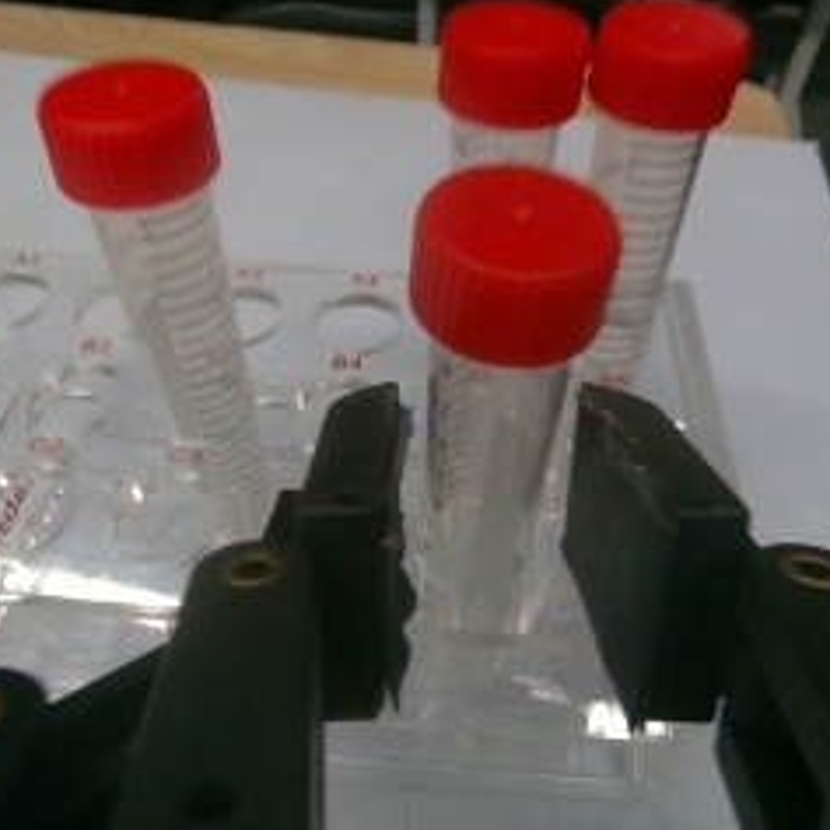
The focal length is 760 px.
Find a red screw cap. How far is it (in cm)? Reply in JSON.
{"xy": [513, 40], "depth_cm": 10.3}
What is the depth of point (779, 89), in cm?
149.4
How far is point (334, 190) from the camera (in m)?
0.299
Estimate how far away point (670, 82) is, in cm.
10.2
